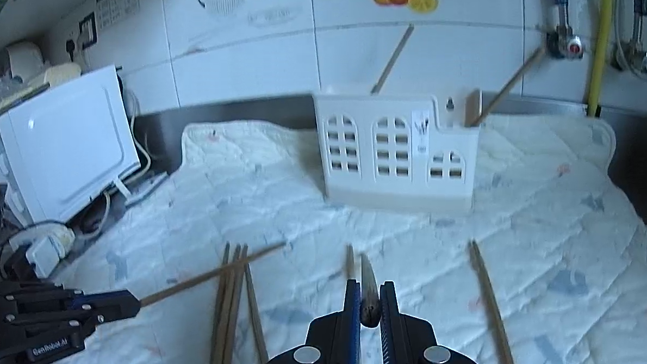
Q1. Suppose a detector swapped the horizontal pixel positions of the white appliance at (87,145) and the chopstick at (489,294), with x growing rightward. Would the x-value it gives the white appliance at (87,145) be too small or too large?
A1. too large

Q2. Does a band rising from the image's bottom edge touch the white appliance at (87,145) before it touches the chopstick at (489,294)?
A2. no

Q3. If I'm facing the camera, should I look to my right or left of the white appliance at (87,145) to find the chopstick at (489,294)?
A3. left

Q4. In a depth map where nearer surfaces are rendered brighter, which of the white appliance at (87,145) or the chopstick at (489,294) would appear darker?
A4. the white appliance

